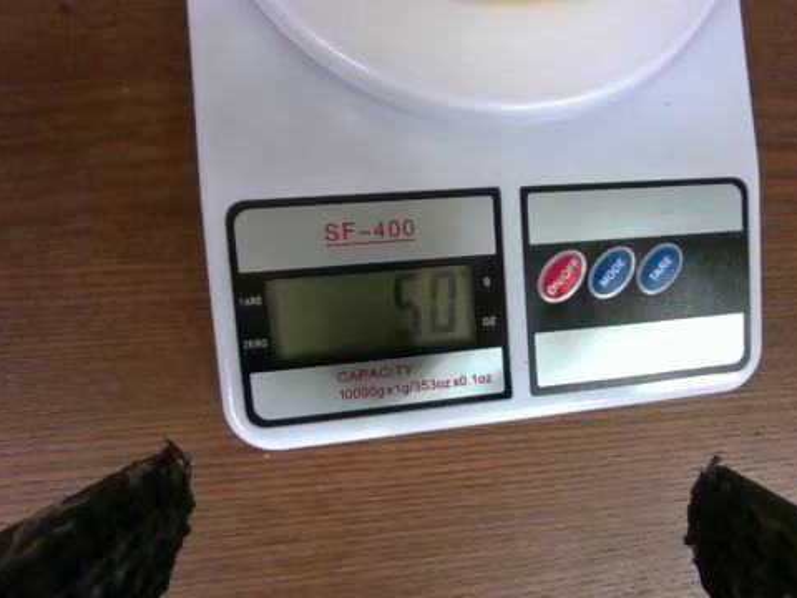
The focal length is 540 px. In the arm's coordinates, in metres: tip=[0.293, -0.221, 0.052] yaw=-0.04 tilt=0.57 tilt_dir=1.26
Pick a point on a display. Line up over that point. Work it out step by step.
Display: at (369, 316)
Where the gripper would land: (409, 436)
Error right in the image ≈ -0.012 m
Error up in the image ≈ 0.034 m
Image right, in the arm's axes = (cos(yaw), sin(yaw)) = (cos(-0.04), sin(-0.04)) = (0.999, -0.040)
Image up, in the arm's axes = (-sin(yaw), cos(yaw)) = (0.040, 0.999)
Move = error right × image right + error up × image up = -0.012 × (0.999, -0.040) + 0.034 × (0.040, 0.999) = (-0.011, 0.034) m
Target = tip + move = (0.293, -0.221) + (-0.011, 0.034) = (0.282, -0.187) m
Distance to move = √((-0.011)² + 0.034²) = 0.036 m
Lined up to begin with (within 0.02 m)? 0.036 ≥ 0.02, so no
